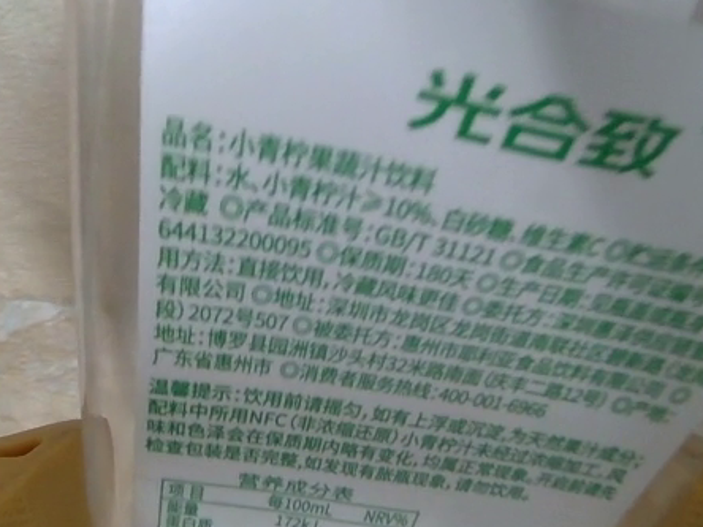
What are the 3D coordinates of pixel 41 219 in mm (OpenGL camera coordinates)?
(-47, 7, -93)

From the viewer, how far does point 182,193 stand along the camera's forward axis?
4.9 cm

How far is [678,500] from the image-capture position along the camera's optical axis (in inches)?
2.92

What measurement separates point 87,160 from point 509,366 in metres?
0.06

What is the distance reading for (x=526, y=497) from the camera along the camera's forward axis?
0.221ft

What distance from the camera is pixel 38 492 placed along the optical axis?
0.08 meters

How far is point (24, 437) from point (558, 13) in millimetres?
83

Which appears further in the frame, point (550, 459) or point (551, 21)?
point (550, 459)

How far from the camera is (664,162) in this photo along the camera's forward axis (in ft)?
0.16

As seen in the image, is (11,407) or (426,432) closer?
(426,432)

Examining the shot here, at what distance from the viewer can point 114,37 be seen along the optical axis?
0.08 metres

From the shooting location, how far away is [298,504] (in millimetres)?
69

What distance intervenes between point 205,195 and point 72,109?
4.4 cm

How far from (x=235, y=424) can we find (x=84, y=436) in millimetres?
39

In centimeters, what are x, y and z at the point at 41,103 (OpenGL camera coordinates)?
(-4.1, 2.1, -8.2)

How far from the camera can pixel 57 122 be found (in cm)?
8.3

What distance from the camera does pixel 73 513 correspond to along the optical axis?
0.09 meters

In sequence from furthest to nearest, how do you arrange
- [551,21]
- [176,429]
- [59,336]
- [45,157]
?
[59,336] → [45,157] → [176,429] → [551,21]

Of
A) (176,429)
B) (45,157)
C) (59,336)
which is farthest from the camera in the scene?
(59,336)

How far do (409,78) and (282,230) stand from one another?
0.02 meters

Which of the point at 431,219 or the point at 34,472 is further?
the point at 34,472

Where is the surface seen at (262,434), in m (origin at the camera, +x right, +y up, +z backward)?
(-0.009, -0.017, -0.063)
